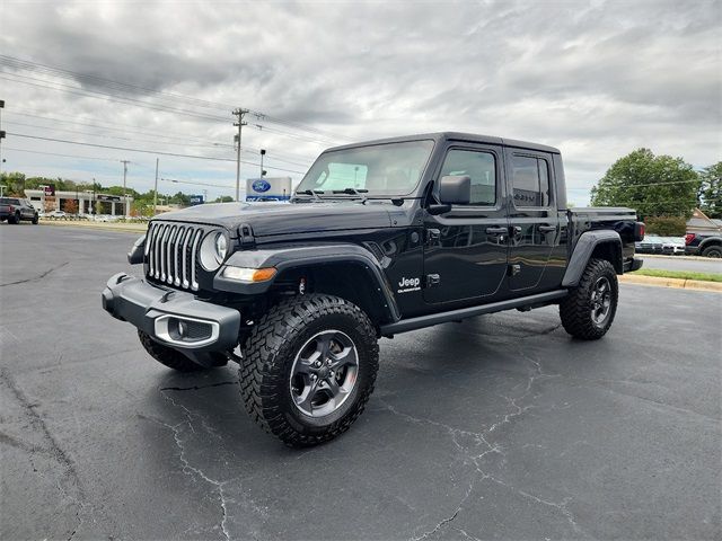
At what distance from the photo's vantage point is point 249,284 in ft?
8.25

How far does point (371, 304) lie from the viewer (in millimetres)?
3219

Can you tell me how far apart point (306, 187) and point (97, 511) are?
9.42ft

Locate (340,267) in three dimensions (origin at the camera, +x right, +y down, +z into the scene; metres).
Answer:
(-0.13, -0.02, 3.01)

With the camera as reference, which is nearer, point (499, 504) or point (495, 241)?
point (499, 504)

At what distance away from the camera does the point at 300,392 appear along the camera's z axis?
288 cm

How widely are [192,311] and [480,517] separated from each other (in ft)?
5.71

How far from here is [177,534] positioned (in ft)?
6.61

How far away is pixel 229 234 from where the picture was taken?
269cm

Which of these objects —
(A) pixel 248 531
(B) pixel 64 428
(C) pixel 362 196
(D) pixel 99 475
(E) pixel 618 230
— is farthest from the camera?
(E) pixel 618 230

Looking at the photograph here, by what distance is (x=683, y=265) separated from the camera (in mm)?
14648

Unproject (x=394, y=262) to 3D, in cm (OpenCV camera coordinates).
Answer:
(22, -6, 325)

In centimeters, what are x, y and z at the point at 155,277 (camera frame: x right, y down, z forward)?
(-140, 5, 329)

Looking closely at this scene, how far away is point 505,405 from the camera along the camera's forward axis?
3.44 m

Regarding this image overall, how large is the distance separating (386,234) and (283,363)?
1.11m

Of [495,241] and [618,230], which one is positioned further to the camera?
[618,230]

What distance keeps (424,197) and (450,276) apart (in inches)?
25.1

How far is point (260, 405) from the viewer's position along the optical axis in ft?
8.41

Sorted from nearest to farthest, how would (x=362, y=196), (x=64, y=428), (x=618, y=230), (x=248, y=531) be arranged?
(x=248, y=531), (x=64, y=428), (x=362, y=196), (x=618, y=230)

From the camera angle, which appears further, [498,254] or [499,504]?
[498,254]

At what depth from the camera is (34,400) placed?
3281 mm

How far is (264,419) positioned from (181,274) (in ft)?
3.49

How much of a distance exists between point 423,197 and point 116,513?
255 cm
